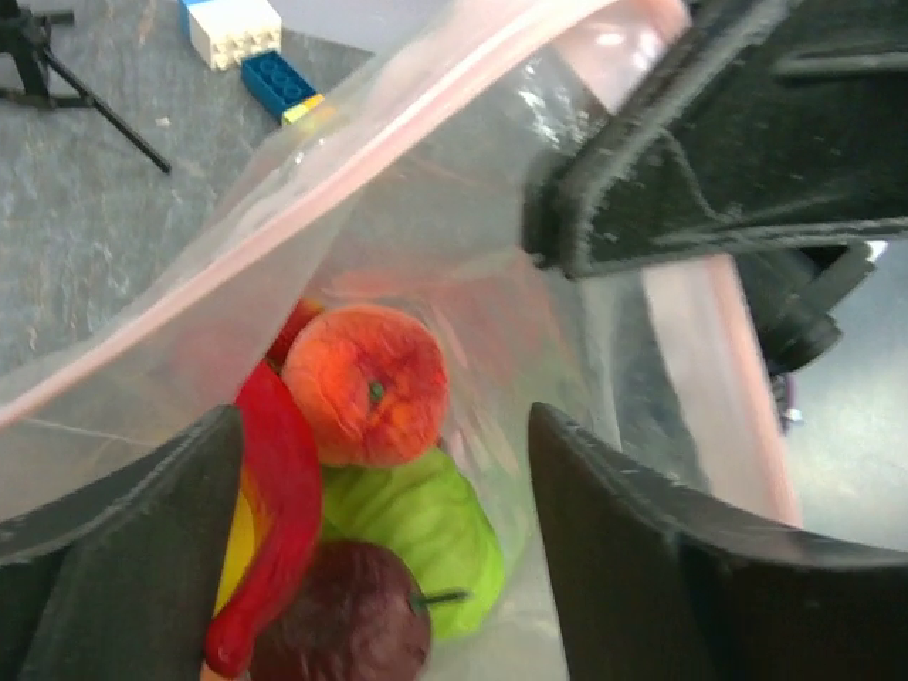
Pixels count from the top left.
Quick sanity check: is the food located at (349, 634) closer than 1in to the end effector tips? True or false?
Answer: False
